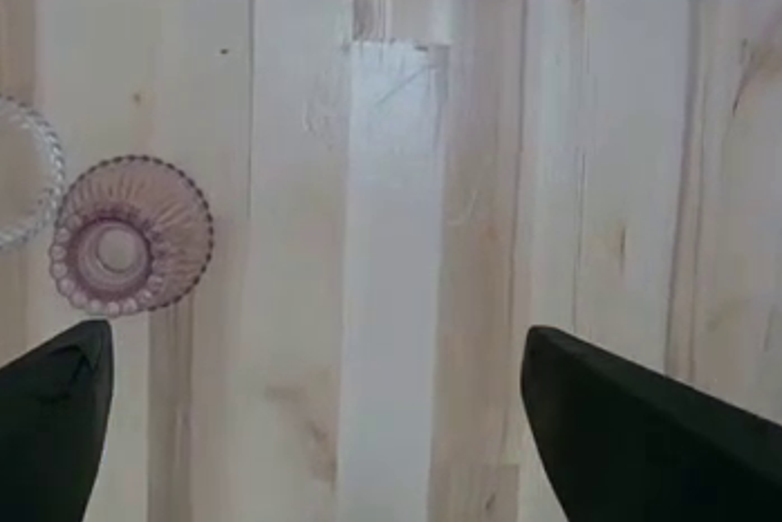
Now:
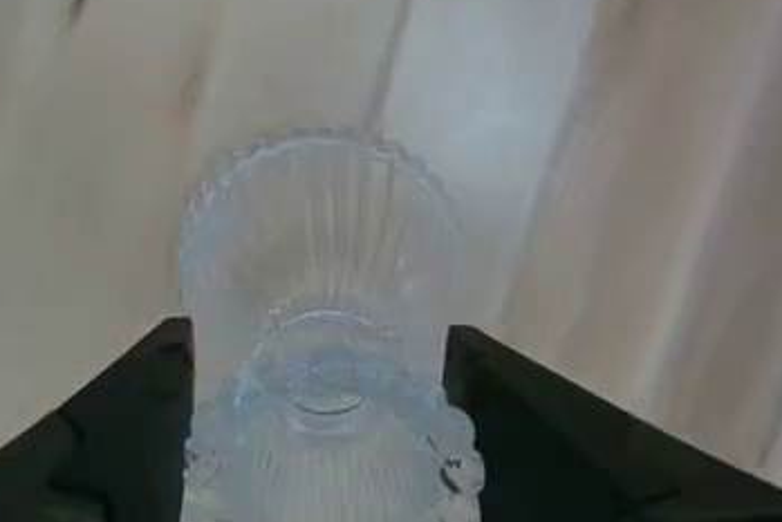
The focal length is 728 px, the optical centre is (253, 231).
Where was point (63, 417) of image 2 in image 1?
on the gripper
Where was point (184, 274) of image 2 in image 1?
out of view
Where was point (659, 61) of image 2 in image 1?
out of view
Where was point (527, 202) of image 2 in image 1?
out of view
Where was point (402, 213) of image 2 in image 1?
out of view
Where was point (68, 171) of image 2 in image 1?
out of view
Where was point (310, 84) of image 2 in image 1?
out of view
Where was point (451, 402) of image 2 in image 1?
on the gripper
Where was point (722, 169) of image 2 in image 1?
out of view
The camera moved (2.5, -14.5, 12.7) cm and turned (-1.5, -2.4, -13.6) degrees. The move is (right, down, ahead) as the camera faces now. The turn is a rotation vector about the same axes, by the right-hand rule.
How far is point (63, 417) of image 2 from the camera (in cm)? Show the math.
Same point in image 1: it moves with the camera, so can't triangulate
Depth ≈ 7.4 cm
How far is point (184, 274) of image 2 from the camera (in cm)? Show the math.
Same point in image 1: out of view, so can't triangulate
Depth ≈ 18.1 cm
